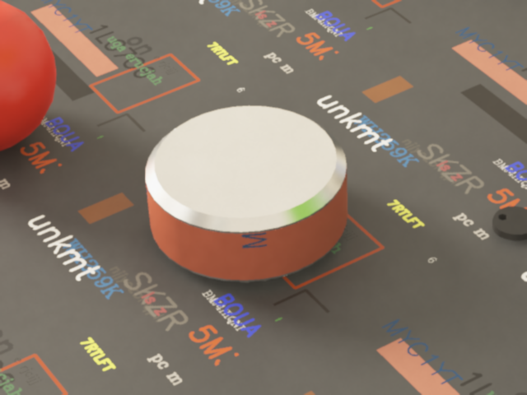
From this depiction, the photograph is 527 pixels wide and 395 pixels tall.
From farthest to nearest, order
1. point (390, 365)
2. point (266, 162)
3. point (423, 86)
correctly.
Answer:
point (423, 86) > point (266, 162) > point (390, 365)

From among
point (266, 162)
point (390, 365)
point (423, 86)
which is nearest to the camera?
point (390, 365)

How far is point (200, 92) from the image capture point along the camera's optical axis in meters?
0.88

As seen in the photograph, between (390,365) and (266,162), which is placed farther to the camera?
(266,162)

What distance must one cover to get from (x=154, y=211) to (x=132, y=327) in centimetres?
5.2

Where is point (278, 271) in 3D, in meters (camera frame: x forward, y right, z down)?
(0.767, 0.006, 0.030)

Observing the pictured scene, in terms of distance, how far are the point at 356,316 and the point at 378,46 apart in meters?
0.19

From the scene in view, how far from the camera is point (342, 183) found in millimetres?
774

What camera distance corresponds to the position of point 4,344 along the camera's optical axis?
75.1 centimetres

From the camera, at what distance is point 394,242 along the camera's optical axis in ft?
2.59

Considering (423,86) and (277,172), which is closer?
(277,172)

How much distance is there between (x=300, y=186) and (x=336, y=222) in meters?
0.02

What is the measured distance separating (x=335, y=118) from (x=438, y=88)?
54 millimetres

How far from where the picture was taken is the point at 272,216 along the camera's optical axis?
75.3 cm

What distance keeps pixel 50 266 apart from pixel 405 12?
0.24 m

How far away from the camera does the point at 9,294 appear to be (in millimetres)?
775

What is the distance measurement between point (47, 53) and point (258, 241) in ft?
0.49

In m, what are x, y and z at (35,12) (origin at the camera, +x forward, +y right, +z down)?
(0.942, -0.116, -0.094)

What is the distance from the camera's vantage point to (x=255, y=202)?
0.76m

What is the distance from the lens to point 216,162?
78.1 centimetres

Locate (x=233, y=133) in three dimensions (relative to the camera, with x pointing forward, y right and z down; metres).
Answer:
(0.796, -0.013, -0.027)

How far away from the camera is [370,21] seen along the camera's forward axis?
0.92 m
